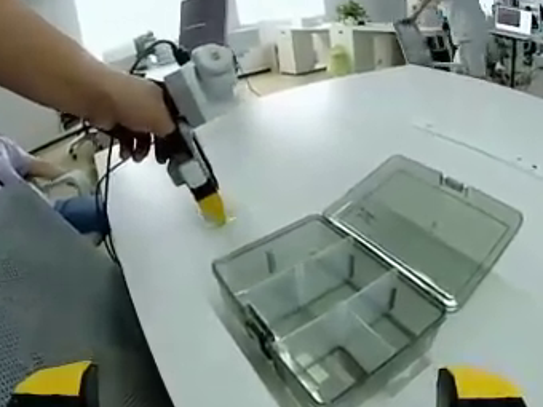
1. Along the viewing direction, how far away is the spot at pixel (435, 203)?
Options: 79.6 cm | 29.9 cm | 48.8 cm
29.9 cm
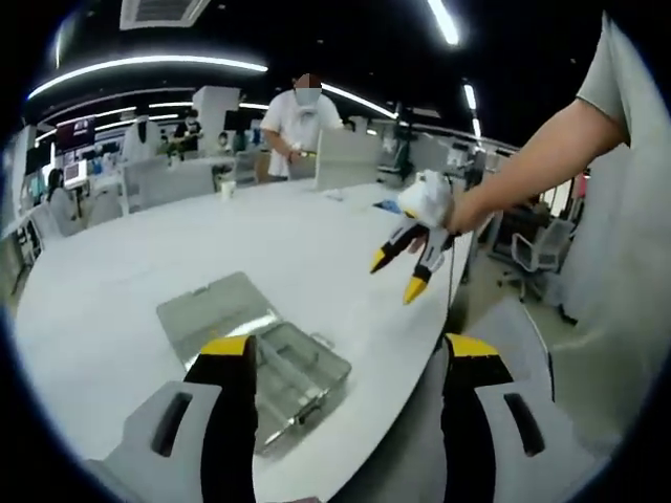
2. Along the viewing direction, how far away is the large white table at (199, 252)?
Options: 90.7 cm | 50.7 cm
50.7 cm
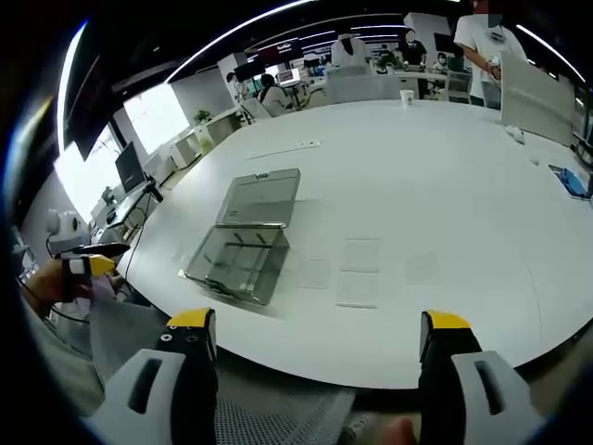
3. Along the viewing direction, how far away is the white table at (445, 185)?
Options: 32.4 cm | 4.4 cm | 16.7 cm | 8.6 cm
32.4 cm
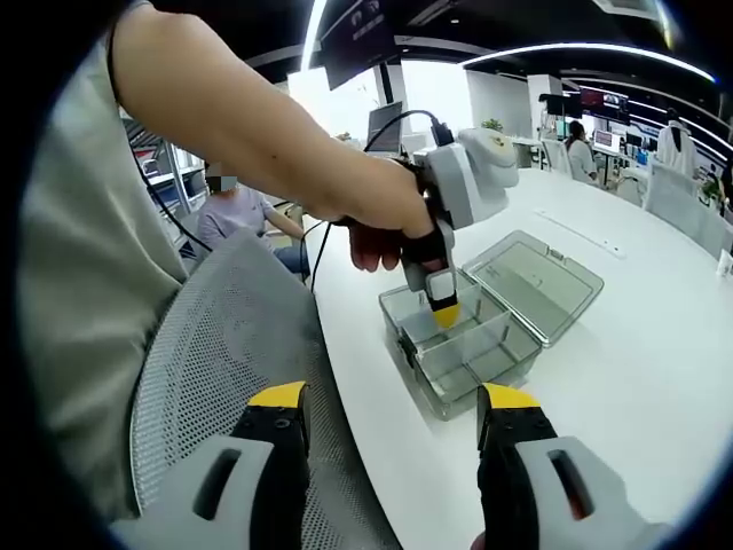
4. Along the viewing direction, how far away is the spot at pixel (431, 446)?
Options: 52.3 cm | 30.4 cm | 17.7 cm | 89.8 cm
17.7 cm
